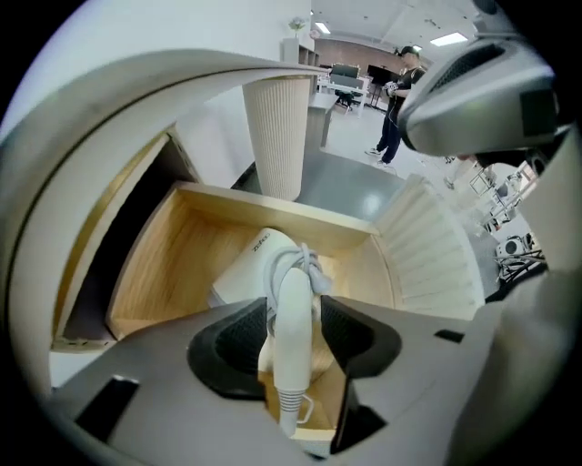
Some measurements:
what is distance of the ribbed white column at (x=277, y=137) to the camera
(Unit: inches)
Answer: The ribbed white column at (x=277, y=137) sits about 21 in away.
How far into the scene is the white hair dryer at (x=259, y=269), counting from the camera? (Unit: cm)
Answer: About 14 cm from the camera.
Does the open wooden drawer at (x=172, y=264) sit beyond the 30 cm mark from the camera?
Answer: No
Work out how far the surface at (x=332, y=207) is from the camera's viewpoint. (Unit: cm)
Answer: 100 cm or so.
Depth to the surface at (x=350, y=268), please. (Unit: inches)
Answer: 7 in, roughly.
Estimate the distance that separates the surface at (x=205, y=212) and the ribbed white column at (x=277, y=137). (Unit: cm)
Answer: roughly 51 cm
